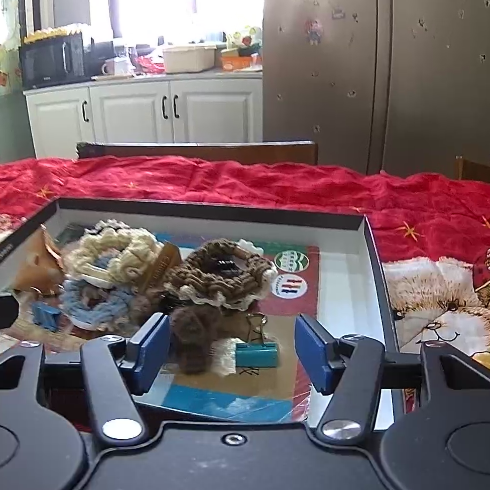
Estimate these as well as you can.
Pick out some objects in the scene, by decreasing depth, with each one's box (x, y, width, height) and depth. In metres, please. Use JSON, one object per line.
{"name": "white kitchen cabinet", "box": [27, 86, 67, 72], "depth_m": 1.831}
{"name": "white kitchen cabinet", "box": [90, 79, 83, 64], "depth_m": 1.737}
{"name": "white kitchen cabinet", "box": [170, 77, 93, 66], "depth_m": 1.674}
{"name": "white plastic container", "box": [163, 44, 53, 30], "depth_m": 1.671}
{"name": "black microwave oven", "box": [19, 31, 94, 58], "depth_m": 1.655}
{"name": "wooden chair", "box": [76, 141, 242, 24], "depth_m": 0.589}
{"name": "cream hair scrunchie", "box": [64, 226, 99, 62], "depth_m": 0.246}
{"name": "blue hair scrunchie", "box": [60, 255, 75, 73], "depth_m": 0.242}
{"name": "brown hair scrunchie", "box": [163, 239, 114, 72], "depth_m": 0.218}

